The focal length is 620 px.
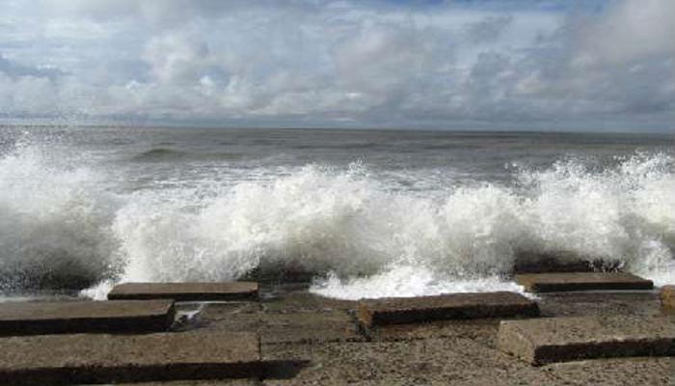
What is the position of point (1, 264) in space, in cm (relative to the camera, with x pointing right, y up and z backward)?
(-306, -65, -562)

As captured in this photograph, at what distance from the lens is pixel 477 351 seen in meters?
2.96

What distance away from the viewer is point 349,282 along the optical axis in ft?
17.4

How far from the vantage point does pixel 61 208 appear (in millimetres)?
6262

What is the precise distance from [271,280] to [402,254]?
128 cm

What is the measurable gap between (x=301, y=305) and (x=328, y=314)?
1.51 ft

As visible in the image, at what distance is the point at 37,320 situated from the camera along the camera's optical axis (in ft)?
10.6

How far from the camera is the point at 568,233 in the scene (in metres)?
6.29

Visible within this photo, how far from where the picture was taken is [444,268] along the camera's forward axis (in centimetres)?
564

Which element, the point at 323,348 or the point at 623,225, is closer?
the point at 323,348

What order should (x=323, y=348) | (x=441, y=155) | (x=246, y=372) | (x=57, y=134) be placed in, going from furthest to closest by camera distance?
(x=57, y=134)
(x=441, y=155)
(x=323, y=348)
(x=246, y=372)

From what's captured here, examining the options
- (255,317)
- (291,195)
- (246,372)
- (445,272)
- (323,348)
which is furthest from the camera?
(291,195)

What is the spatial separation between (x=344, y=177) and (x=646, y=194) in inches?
139

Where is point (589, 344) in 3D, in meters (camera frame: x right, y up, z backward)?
(1.12, -0.67, -2.75)

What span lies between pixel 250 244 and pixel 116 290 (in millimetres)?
1926

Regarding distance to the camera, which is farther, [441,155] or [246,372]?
[441,155]

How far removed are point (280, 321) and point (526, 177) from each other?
10796 mm

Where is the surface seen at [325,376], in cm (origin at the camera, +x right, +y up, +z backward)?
(-5, -79, -264)

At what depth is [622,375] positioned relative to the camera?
8.34 ft

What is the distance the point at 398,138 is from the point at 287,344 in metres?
37.4

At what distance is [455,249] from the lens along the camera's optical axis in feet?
19.2

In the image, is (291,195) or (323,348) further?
(291,195)

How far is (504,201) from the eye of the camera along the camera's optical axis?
637 cm
